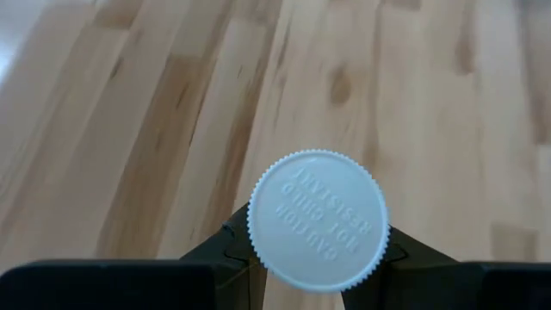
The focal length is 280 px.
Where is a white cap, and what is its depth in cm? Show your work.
Pixel: (318, 215)
Edge pixels: (307, 151), (328, 292)
Apparent span = √((328 − 307)² + (292 − 151)²) = 143 px
True span ≈ 3.0 cm
Distance from the camera = focal length × true span / apparent span = 280 × 3.0 / 143 = 5.9 cm
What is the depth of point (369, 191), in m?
0.061
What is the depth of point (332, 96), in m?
0.232
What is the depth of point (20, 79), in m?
0.236
